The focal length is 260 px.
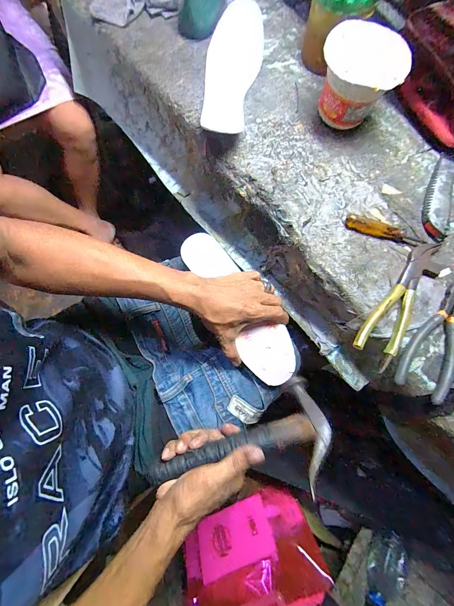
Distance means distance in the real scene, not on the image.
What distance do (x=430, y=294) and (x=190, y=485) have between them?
1.294ft

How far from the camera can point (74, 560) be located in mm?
308

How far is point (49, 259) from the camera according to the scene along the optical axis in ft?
0.998

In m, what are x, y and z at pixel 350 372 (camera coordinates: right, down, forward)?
(0.196, 0.110, 0.420)

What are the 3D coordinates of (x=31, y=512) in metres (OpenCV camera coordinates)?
(-0.145, 0.155, 0.196)

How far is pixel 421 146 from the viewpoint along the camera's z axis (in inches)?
16.65

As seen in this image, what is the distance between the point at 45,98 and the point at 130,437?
77.3 centimetres

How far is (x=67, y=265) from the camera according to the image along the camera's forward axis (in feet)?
1.029

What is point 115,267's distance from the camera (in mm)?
339

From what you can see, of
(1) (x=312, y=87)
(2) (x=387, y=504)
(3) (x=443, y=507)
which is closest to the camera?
(1) (x=312, y=87)

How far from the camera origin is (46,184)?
2.552ft

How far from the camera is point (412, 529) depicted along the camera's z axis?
0.624 metres

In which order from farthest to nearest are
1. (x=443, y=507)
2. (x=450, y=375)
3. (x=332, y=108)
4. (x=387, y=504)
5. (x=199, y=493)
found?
(x=387, y=504), (x=443, y=507), (x=332, y=108), (x=450, y=375), (x=199, y=493)

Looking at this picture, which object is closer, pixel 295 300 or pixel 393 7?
pixel 295 300

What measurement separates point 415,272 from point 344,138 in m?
0.239

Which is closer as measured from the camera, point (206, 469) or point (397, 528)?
point (206, 469)

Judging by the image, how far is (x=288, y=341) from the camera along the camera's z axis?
1.429 feet

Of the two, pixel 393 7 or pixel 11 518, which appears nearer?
pixel 11 518

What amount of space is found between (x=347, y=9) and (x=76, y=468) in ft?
2.119

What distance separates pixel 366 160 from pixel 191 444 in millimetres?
489

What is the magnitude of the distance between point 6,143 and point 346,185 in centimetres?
80.5

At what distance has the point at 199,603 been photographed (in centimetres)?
74.2

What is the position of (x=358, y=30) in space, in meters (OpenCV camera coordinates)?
(0.174, -0.361, 0.349)
